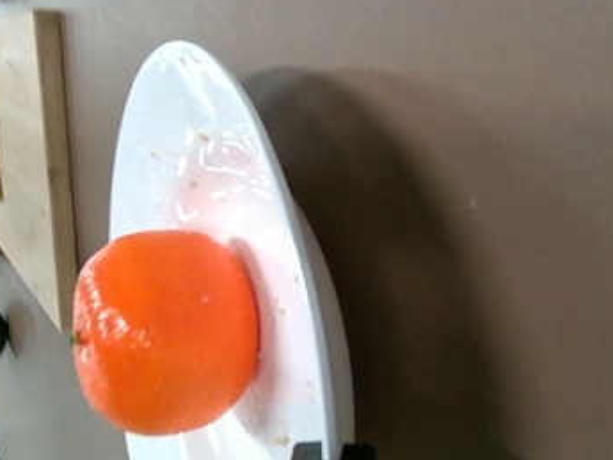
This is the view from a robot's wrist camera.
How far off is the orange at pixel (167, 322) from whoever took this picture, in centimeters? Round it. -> 21
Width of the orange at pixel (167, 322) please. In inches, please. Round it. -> 2
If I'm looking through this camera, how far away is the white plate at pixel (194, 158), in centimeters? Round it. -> 24
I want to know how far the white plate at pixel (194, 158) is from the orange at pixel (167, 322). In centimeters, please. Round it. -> 6
